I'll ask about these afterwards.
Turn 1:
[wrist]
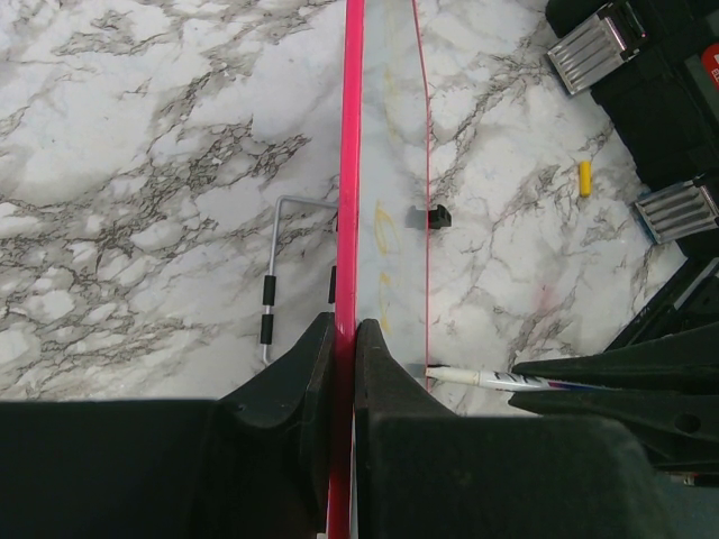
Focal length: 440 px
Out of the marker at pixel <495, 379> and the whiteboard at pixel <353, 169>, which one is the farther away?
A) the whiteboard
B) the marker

B

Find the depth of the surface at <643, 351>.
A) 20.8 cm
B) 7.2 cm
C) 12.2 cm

A

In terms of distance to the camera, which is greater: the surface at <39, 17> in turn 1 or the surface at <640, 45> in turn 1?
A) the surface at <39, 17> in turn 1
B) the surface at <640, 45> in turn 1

B

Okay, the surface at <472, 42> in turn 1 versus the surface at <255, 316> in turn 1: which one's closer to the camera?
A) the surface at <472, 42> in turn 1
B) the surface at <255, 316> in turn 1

B

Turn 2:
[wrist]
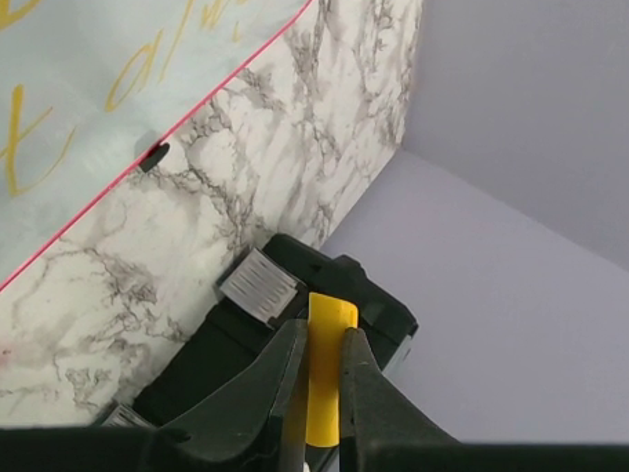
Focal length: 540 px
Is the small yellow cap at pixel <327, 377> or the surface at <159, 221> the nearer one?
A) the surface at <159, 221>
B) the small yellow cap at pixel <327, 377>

B

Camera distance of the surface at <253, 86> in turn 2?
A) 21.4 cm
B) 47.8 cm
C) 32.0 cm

B

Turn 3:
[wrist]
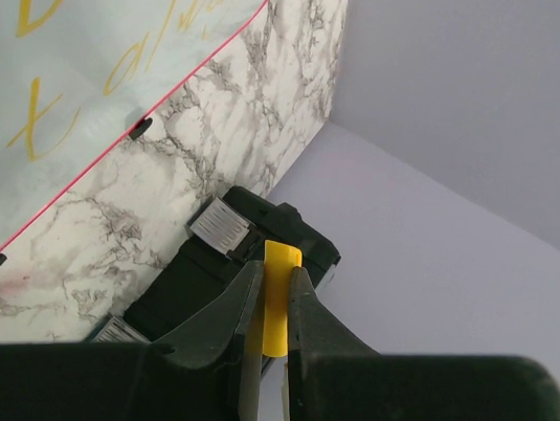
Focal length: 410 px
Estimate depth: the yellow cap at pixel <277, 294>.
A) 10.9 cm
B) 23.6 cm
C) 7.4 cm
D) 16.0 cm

A

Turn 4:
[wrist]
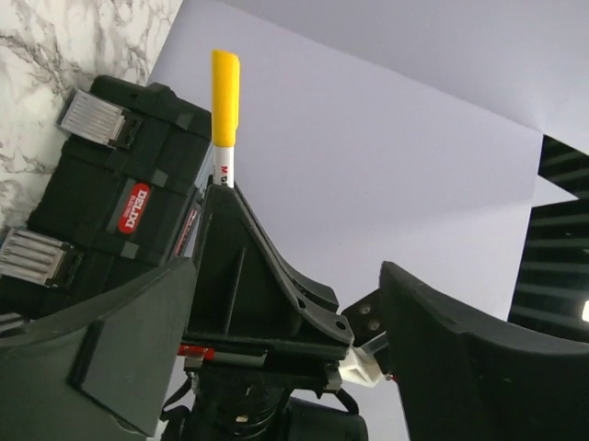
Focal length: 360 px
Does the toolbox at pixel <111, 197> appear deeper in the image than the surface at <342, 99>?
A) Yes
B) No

B

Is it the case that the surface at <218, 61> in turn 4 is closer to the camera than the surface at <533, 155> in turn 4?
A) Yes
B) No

A

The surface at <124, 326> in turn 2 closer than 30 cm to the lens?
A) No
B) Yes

A

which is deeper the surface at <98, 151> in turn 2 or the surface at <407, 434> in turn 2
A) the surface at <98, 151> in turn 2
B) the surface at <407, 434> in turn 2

A

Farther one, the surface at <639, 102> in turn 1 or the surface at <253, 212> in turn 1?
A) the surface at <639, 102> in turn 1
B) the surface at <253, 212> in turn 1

A

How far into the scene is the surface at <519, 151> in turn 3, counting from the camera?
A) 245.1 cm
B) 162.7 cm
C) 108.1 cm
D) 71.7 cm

D

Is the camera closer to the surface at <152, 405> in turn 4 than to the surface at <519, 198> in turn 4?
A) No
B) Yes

B

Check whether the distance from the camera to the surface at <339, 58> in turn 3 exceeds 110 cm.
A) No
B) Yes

A

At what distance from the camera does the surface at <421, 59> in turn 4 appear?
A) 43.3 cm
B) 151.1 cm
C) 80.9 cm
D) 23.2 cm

C

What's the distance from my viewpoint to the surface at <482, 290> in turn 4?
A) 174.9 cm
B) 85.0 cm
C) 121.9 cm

B

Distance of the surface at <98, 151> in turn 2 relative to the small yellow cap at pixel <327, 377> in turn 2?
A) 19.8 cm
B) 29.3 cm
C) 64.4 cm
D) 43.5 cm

A

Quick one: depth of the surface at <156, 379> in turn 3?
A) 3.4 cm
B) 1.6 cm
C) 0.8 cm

A

